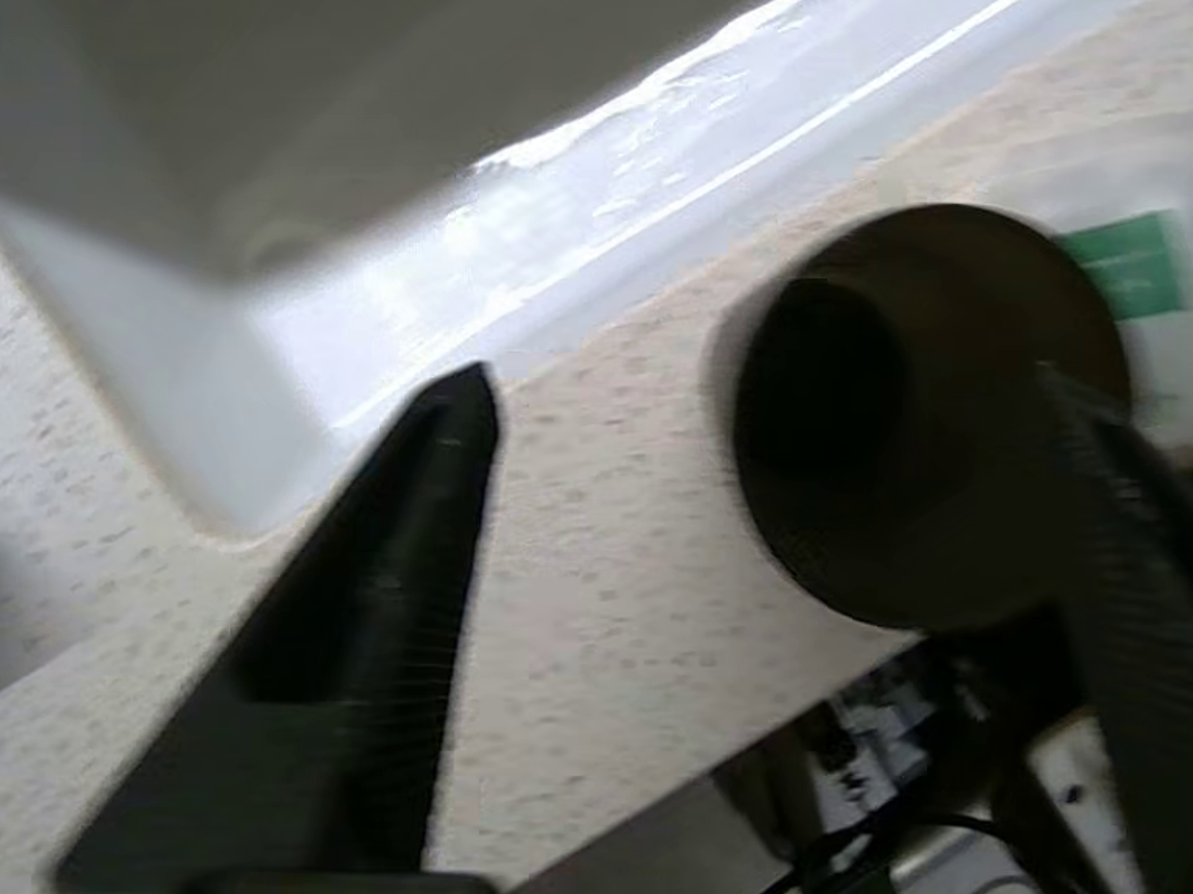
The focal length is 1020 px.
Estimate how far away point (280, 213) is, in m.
0.391
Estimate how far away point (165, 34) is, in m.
0.375
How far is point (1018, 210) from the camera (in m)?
0.276
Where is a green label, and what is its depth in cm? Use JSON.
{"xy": [1123, 251], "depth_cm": 27.3}
